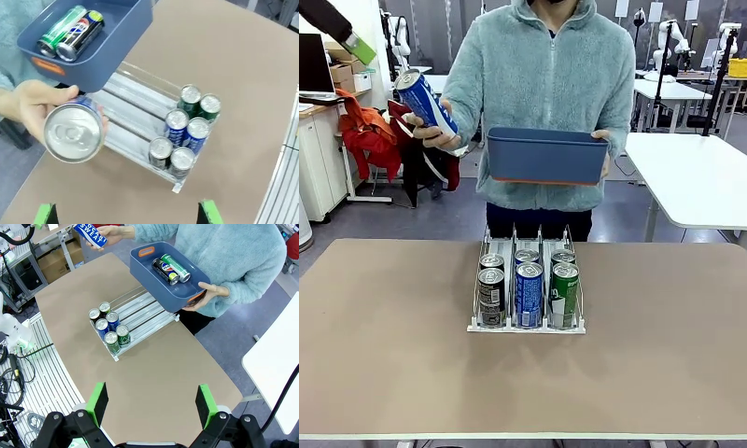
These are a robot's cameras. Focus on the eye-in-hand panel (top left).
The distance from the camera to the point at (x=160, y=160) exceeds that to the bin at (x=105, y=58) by twelve centimetres.
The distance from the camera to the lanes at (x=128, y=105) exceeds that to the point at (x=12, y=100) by thirty-nine centimetres.
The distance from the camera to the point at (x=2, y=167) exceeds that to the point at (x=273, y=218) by eighty-three centimetres.
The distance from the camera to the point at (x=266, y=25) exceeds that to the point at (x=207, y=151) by twenty-three centimetres.
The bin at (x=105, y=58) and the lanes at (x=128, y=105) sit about thirty-one centimetres from each other.
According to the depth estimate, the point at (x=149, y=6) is fifty-four centimetres from the camera.
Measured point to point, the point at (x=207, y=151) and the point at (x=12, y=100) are fifty-two centimetres apart.
